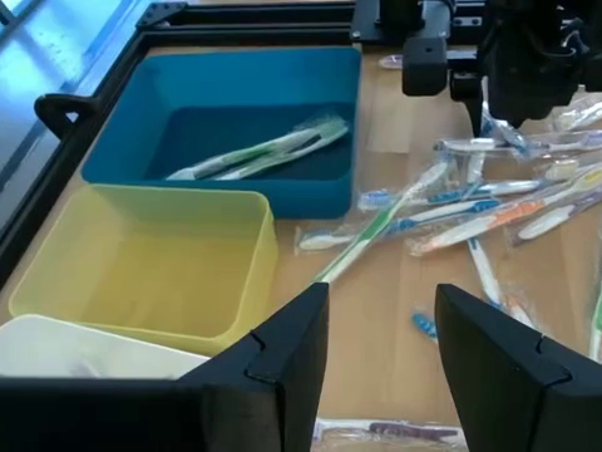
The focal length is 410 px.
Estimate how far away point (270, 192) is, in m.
0.359
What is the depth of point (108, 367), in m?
0.328
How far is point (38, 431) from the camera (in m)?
0.036
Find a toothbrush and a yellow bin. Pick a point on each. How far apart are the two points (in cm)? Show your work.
Toothbrush: at (430, 176), depth ~ 37.5 cm
Yellow bin: at (152, 269), depth ~ 38.4 cm
Difference in the image plane ~ 27.6 cm
Depth difference = 38.4 - 37.5 = 0.9 cm
Total distance = sqrt(difference in the image plane**2 + depth difference**2) = sqrt(27.6**2 + 0.9**2) = 27.6 cm
